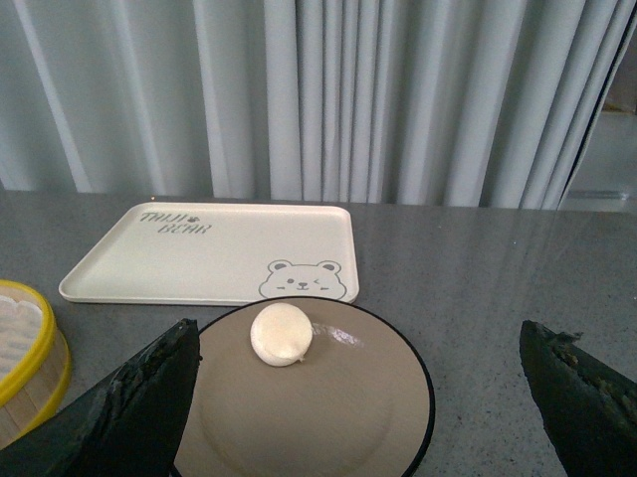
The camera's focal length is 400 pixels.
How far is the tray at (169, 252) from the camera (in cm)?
56.8
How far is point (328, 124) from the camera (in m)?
0.660
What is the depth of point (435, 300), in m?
0.494
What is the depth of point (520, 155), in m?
0.685
